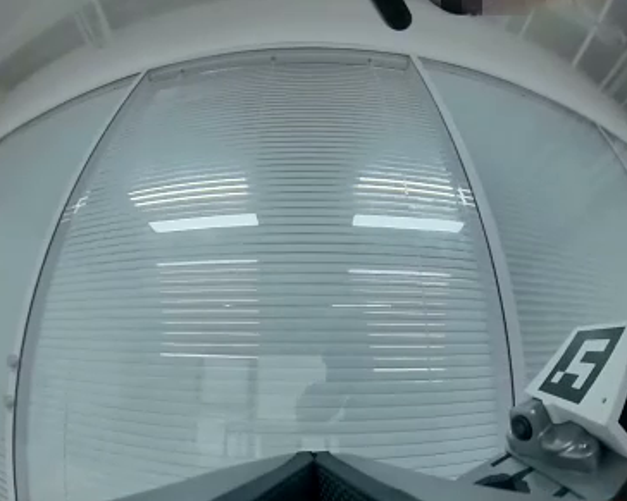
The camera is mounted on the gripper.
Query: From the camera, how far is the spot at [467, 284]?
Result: 491 mm
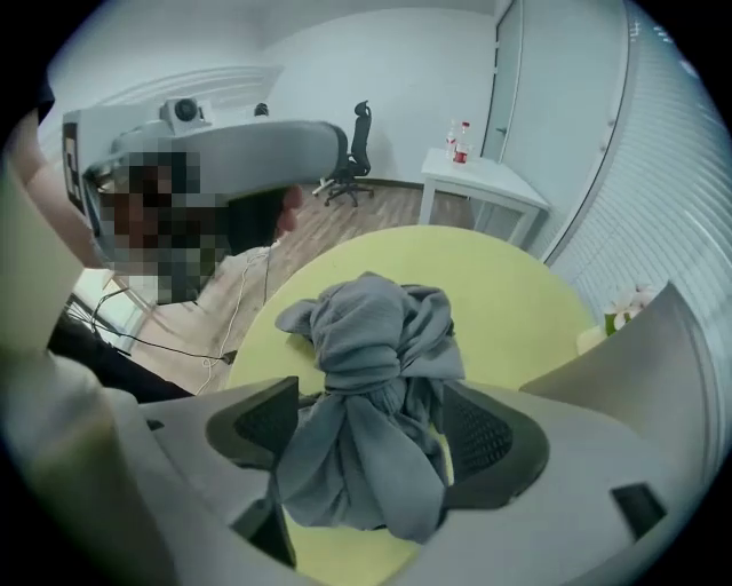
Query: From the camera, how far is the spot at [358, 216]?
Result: 1918 mm
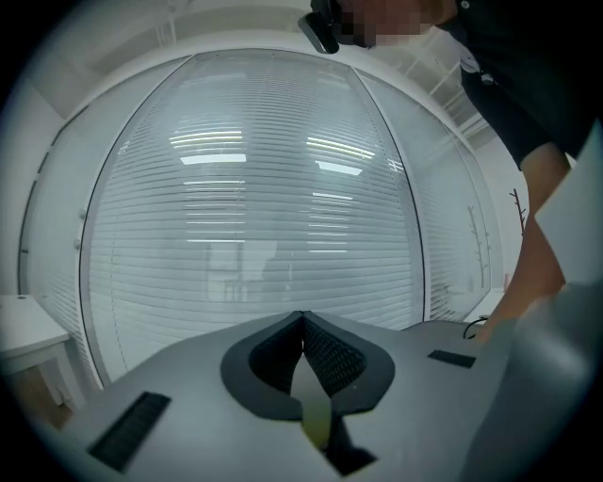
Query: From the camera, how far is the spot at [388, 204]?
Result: 389 mm
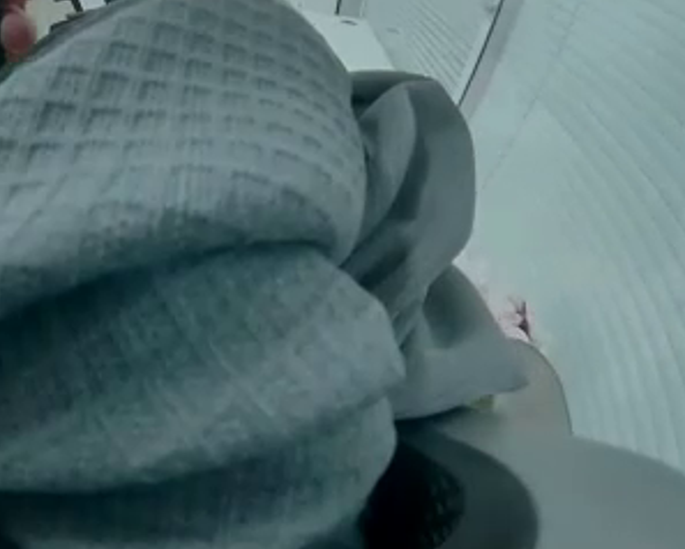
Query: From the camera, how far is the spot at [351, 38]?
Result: 1174 mm
